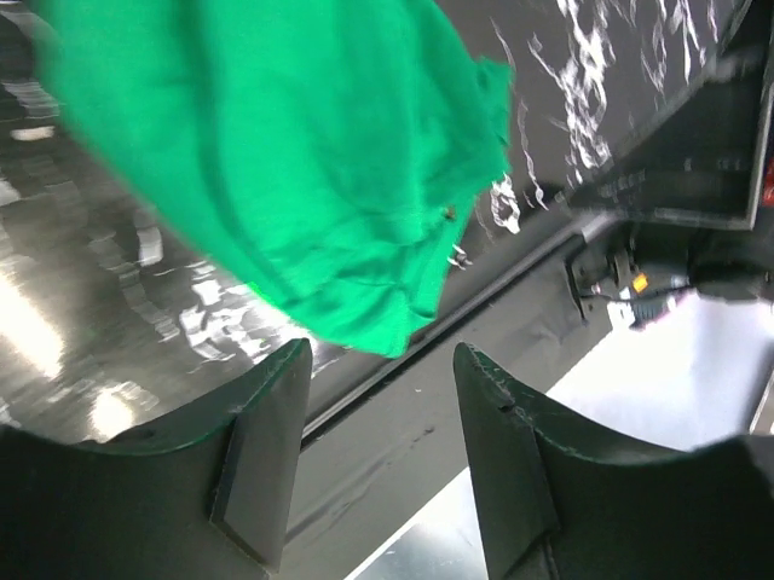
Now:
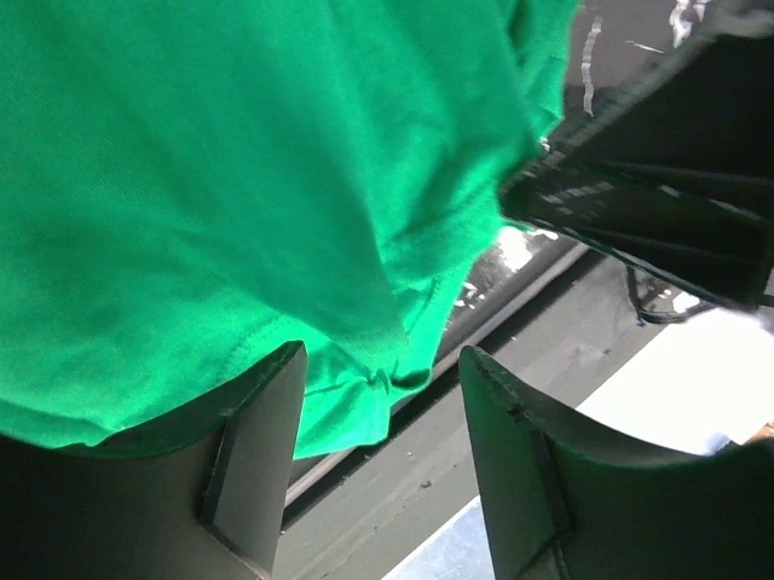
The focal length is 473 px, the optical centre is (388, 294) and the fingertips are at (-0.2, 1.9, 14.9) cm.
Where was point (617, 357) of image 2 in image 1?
[570, 348]
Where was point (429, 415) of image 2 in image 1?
[435, 357]
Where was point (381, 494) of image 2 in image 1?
[394, 429]
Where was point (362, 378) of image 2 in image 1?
[394, 283]
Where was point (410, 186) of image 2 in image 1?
[433, 151]
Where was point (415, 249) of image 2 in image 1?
[436, 188]
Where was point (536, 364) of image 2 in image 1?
[511, 335]
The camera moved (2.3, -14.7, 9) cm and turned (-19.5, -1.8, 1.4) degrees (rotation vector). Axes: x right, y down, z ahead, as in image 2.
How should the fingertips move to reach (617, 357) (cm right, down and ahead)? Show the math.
In image 1: (570, 348)
Lens distortion: small
Without the rotation = (570, 348) rotated by (19.5, 1.8, -1.4) degrees = (591, 180)
Disparity in y = 180 - 357 = -177 px
Pixels from centre = 180 - 294 = -114 px
Depth = (focal length * move down - pixels from centre * move ahead) / disparity = (473 * (-14.7) - (-114) * 9) / (-177) = (-6953.1 - (-1026)) / (-177) = -5927.1 / (-177) = 33.5 cm
Right of the camera = (x - centre x) * depth / focal length = (617 - 388) * 33.5 / 473 = 16.2 cm
Down from the camera = (y - centre y) * depth / focal length = (357 - 294) * 33.5 / 473 = 4.5 cm
From the fingertips = (right, down, depth) - fingertips = (16.2, 4.5, 33.5) - (-0.2, 1.9, 14.9) = (16.4, 2.6, 18.6) cm
Between the fingers? no
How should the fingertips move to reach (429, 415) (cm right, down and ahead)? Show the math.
In image 1: (435, 357)
Lens distortion: small
Without the rotation = (435, 357) rotated by (19.5, 1.8, -1.4) degrees = (450, 193)
Disparity in y = 193 - 415 = -222 px
Pixels from centre = 193 - 294 = -101 px
Depth = (focal length * move down - pixels from centre * move ahead) / disparity = (473 * (-14.7) - (-101) * 9) / (-222) = (-6953.1 - (-909)) / (-222) = -6044.1 / (-222) = 27.2 cm
Right of the camera = (x - centre x) * depth / focal length = (429 - 388) * 27.2 / 473 = 2.4 cm
Down from the camera = (y - centre y) * depth / focal length = (415 - 294) * 27.2 / 473 = 7.0 cm
From the fingertips = (right, down, depth) - fingertips = (2.4, 7.0, 27.2) - (-0.2, 1.9, 14.9) = (2.6, 5.1, 12.3) cm
Between the fingers? no
